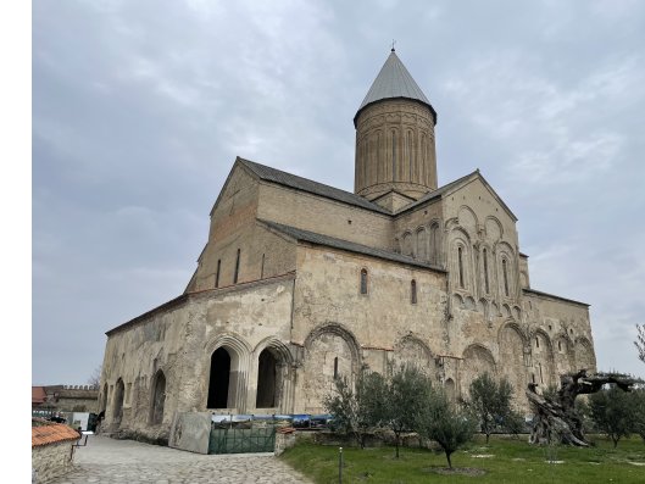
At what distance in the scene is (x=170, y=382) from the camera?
1647 cm

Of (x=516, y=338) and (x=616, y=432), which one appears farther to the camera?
(x=516, y=338)

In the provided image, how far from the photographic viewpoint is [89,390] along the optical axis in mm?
34502

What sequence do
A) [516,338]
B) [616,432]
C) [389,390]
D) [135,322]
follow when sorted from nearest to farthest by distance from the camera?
[389,390], [616,432], [135,322], [516,338]

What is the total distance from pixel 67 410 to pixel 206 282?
42.1 ft

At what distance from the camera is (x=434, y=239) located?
81.4ft

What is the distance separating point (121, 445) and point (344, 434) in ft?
24.7

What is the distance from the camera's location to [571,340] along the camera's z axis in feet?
94.2

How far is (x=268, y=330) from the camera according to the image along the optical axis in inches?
679

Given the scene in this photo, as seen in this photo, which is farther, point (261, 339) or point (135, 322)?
point (135, 322)

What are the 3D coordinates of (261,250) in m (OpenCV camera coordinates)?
(-2.62, 0.37, 21.47)

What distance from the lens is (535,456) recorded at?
41.4 feet

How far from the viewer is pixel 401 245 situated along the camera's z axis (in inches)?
1045

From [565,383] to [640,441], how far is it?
6864 millimetres

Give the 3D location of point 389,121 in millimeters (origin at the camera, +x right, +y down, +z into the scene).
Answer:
(4449, -8000, 32342)

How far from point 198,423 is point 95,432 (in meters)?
11.0

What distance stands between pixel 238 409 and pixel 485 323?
13420mm

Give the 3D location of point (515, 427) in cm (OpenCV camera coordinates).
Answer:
(740, 713, 1847)

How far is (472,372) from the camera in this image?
74.8 ft

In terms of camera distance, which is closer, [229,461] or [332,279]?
[229,461]

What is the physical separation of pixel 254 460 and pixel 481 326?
1490cm

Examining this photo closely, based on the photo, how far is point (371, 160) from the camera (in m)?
32.1

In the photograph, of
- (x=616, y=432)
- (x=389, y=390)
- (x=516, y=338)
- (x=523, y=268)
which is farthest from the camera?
(x=523, y=268)
